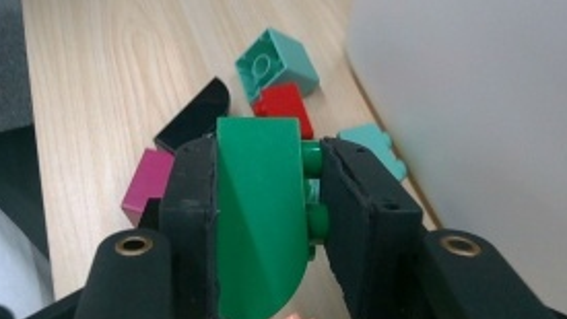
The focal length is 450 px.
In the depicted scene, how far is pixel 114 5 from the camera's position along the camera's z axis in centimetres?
29.2

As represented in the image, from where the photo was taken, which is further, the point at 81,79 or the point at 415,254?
the point at 81,79

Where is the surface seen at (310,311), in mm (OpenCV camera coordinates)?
(11, 67, 203)

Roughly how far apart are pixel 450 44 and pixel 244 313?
121 millimetres

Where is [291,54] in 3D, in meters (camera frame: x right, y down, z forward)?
(0.004, -0.058, 0.245)

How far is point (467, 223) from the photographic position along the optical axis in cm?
19.2

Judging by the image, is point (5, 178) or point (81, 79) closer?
point (81, 79)

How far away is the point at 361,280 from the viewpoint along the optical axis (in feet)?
0.260

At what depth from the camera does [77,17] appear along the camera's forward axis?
285mm

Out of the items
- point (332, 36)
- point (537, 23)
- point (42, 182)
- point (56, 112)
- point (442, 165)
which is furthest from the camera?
point (332, 36)

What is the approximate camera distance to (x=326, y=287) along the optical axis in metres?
0.209

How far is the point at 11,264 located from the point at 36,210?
6.3 centimetres

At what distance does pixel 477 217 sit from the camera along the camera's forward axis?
0.183 metres

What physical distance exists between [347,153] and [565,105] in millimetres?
67

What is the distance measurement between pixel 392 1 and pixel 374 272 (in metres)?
0.144

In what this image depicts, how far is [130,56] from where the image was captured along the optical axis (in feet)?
0.888

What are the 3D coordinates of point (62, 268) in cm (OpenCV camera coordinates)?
(-10.5, 5.2, 20.5)

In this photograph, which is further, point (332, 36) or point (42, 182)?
point (332, 36)

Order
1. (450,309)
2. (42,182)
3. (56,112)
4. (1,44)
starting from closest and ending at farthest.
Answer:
(450,309), (42,182), (56,112), (1,44)

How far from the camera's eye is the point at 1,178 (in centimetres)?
30.3

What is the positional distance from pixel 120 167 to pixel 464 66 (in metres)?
0.170

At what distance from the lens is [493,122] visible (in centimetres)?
15.5

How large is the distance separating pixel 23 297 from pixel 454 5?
23.9 cm
